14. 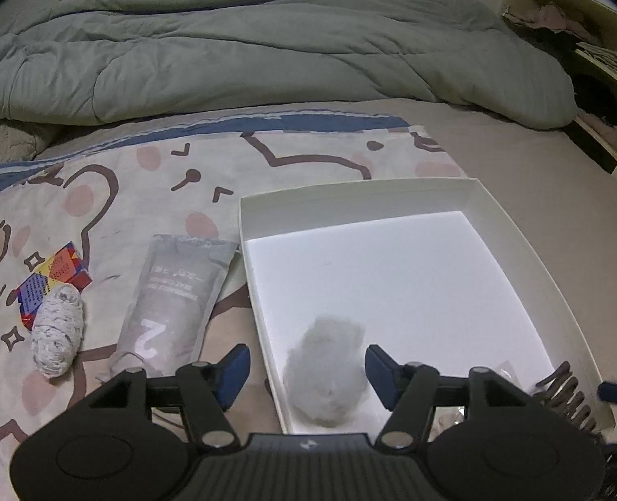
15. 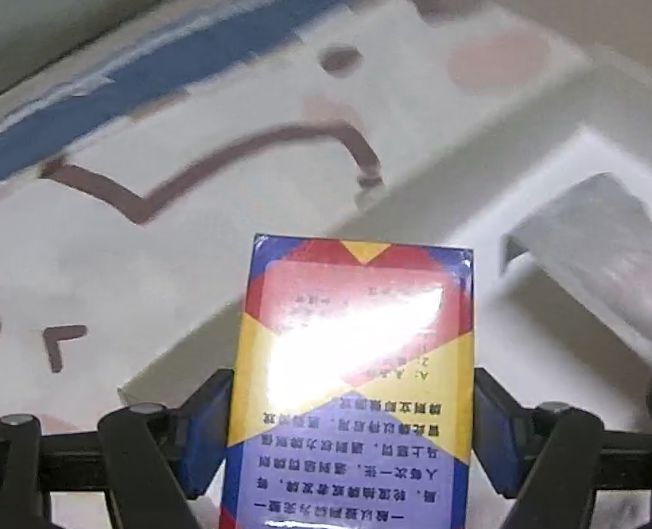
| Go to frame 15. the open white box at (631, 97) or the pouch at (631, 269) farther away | The open white box |
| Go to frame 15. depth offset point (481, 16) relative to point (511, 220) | 82 mm |
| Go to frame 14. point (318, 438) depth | 58 mm |
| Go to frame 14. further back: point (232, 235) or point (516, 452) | Point (232, 235) |
